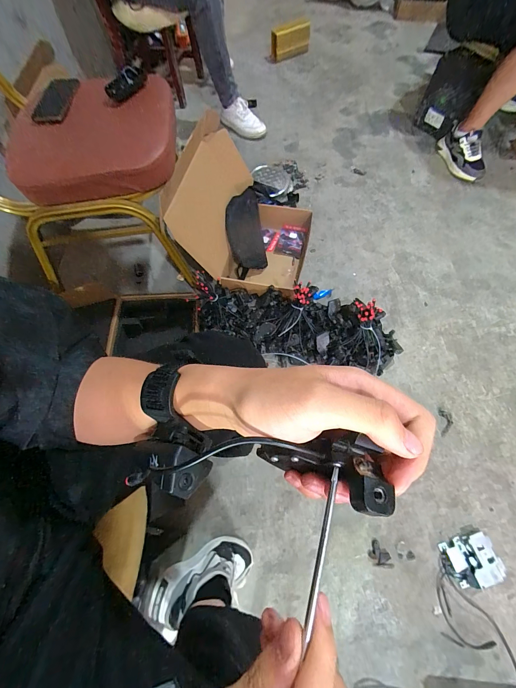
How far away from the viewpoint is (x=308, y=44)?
953mm

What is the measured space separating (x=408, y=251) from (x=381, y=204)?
0.211m

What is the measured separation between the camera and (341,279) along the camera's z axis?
1025 millimetres

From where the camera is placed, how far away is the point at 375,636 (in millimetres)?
632

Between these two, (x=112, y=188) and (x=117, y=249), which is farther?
(x=117, y=249)

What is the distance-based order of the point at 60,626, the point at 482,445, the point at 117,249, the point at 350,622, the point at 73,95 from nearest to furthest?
the point at 60,626, the point at 73,95, the point at 350,622, the point at 482,445, the point at 117,249

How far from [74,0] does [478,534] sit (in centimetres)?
157.0

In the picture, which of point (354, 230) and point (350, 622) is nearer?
point (350, 622)

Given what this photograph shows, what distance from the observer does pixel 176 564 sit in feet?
1.918

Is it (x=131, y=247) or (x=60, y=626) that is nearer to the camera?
(x=60, y=626)

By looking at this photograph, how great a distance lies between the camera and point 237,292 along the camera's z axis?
3.223 feet

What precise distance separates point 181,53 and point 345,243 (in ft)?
2.595

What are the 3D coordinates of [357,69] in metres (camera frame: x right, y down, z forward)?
(0.350, -0.966, 1.000)

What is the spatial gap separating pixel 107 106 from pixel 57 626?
0.848 metres

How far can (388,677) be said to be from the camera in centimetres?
60.3

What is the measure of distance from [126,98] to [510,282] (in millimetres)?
1132

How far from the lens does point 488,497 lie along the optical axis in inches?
27.75

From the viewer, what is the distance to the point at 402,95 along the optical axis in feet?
3.226

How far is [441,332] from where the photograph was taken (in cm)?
88.7

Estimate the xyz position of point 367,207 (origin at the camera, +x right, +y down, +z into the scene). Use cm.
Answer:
(40.5, -50.6, 105.5)

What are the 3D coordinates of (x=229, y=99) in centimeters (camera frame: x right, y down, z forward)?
(-9.7, -83.0, 96.2)

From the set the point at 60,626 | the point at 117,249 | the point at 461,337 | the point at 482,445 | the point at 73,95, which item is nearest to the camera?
the point at 60,626

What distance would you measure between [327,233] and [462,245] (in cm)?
44.1
